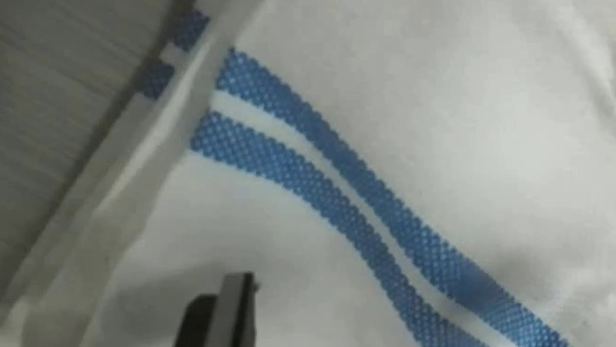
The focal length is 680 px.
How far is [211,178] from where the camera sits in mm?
156

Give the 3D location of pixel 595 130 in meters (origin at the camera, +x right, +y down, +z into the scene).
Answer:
(0.066, -0.010, 0.158)

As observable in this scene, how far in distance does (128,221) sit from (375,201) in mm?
58

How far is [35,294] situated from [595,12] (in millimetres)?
149

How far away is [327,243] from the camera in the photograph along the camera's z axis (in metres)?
0.17

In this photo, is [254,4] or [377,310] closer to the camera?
[254,4]

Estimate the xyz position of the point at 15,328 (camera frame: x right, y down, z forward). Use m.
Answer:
(-0.077, 0.041, 0.177)

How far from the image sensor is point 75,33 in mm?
162

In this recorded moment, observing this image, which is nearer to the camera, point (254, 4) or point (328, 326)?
point (254, 4)

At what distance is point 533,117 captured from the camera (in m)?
0.16

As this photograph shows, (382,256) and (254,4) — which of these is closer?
(254,4)

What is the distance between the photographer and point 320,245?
0.17 metres

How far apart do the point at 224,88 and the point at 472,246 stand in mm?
69

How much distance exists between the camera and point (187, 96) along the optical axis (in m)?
0.15

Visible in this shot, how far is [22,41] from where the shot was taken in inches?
6.39

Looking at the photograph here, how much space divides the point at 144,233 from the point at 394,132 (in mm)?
62

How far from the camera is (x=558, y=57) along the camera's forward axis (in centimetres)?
15.3

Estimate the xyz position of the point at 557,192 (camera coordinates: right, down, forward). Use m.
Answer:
(0.059, 0.005, 0.161)

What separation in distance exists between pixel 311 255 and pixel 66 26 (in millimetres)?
78

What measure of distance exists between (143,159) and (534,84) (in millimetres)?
91

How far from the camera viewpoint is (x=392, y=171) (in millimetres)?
157
